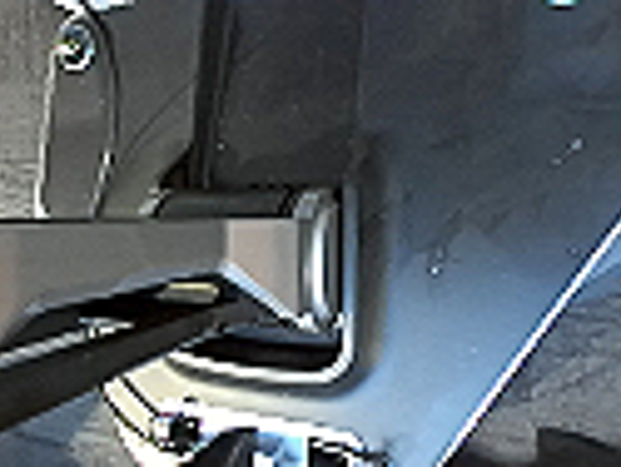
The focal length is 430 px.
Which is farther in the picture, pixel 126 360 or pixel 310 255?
pixel 310 255

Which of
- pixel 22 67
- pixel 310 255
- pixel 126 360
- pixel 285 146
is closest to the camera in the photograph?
pixel 126 360

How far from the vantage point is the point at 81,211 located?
0.539 m

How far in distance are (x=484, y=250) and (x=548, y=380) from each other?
0.376 m

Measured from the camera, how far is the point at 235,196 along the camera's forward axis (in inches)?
14.97

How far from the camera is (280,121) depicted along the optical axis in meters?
0.483

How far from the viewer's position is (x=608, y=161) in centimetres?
34.0

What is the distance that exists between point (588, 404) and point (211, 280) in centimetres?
60.2

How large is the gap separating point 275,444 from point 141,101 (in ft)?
1.347

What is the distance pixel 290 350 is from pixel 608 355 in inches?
18.15

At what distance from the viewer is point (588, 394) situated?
60.0 centimetres

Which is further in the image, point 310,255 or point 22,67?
point 22,67

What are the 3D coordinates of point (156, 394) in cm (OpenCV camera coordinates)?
(-16.7, 17.6, 47.7)

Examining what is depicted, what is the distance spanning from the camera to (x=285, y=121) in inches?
18.93

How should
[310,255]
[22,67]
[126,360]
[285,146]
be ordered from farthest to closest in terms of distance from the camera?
1. [22,67]
2. [285,146]
3. [310,255]
4. [126,360]

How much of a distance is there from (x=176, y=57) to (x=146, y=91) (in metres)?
0.054

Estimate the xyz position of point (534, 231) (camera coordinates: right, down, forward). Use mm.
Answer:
(188, -2, 357)

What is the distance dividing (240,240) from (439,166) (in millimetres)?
208

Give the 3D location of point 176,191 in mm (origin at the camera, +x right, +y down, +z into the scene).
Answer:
(-126, -40, 413)

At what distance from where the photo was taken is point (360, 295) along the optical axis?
1.320ft

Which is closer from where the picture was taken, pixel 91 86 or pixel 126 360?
pixel 126 360

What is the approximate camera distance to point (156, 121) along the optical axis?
510 millimetres

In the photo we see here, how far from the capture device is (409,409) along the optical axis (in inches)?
15.09
